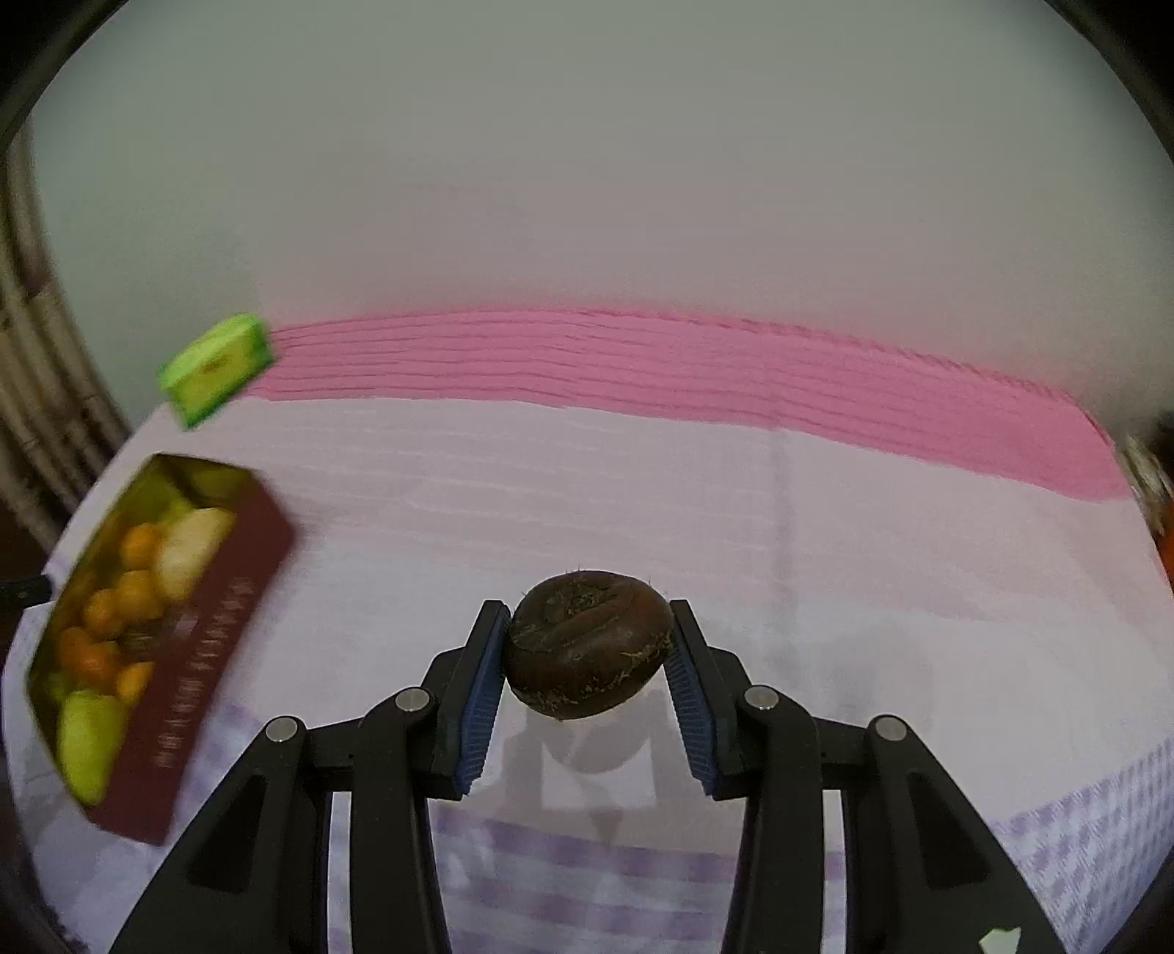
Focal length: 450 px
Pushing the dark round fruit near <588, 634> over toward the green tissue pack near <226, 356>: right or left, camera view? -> left
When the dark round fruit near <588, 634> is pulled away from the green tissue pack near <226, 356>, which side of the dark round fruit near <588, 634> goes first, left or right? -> right
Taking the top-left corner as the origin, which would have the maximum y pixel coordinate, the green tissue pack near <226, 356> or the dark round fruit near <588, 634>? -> the dark round fruit
